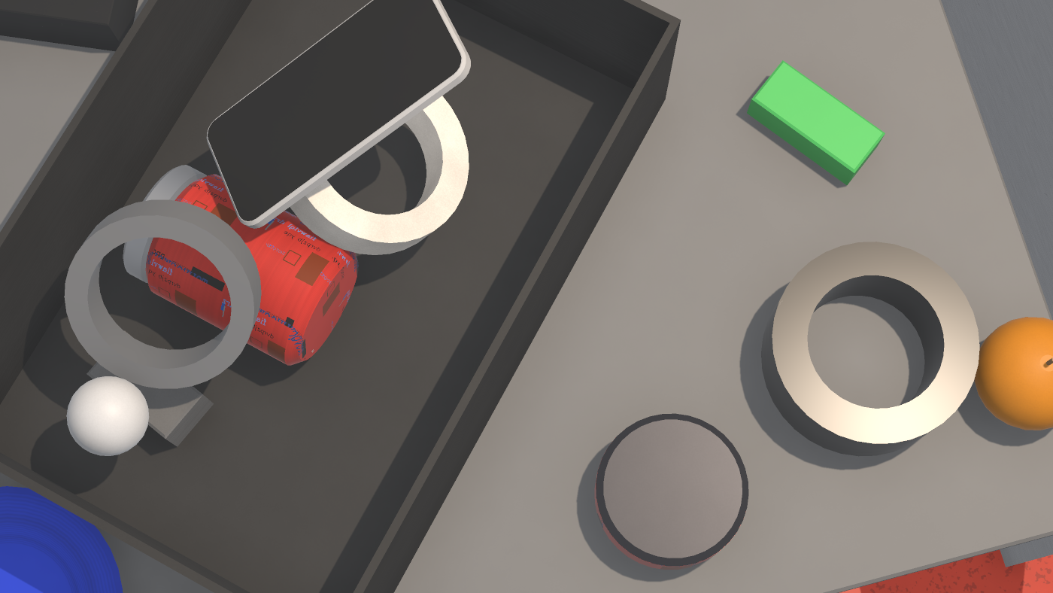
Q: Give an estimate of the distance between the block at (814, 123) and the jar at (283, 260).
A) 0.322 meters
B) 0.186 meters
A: A
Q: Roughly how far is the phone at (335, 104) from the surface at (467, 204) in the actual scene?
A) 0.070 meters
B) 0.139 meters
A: B
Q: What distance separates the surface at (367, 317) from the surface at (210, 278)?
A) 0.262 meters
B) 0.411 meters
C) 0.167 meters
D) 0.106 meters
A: D
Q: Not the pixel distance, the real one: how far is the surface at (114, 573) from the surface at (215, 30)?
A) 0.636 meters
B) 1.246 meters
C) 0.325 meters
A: C
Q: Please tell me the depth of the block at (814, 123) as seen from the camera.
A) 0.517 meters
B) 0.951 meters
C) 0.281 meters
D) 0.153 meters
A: B
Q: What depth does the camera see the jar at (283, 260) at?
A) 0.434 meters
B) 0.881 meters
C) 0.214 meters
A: B
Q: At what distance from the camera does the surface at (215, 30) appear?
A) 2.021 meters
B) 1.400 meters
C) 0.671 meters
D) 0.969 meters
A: D
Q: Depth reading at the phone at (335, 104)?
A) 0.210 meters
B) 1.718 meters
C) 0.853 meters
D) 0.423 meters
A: C
